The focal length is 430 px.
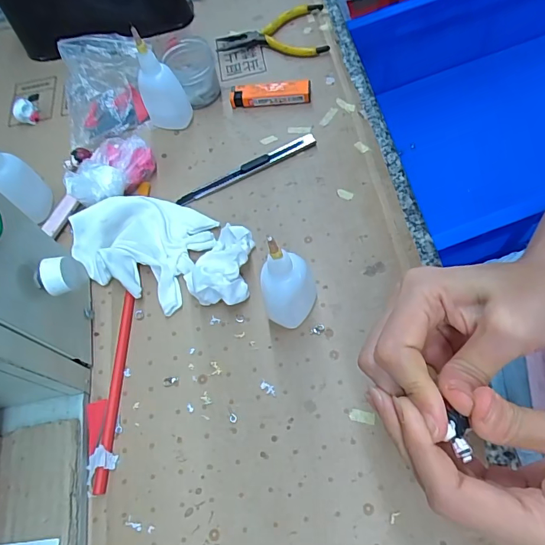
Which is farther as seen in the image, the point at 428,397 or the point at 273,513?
the point at 273,513

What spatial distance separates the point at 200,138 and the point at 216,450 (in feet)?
0.972

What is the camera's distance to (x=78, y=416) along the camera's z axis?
1.017ft

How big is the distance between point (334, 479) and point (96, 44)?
1.655ft

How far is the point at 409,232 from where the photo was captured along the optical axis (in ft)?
1.191

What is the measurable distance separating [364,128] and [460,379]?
0.922 feet

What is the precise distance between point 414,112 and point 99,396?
76.2 cm

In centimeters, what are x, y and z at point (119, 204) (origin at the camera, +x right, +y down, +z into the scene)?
(-13.7, -6.0, 38.3)

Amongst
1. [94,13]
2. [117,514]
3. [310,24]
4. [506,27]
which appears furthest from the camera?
[506,27]

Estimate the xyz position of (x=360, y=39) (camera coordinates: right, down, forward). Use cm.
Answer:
(13.6, -36.1, 66.5)

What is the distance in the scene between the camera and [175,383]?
321 mm

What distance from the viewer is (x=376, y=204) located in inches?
14.47

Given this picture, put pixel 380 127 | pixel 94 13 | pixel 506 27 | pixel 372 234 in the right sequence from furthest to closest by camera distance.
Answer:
1. pixel 506 27
2. pixel 94 13
3. pixel 380 127
4. pixel 372 234

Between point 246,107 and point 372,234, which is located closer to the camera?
point 372,234

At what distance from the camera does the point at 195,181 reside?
16.11 inches

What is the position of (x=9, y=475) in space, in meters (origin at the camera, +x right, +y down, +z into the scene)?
(-0.180, 0.139, 0.293)

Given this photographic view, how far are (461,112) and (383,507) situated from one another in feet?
2.642

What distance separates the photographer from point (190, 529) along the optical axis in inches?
10.92

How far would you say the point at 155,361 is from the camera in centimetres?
33.2

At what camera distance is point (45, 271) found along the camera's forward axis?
28.4 centimetres

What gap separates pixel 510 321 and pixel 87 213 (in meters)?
0.335

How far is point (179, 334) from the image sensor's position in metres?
0.340
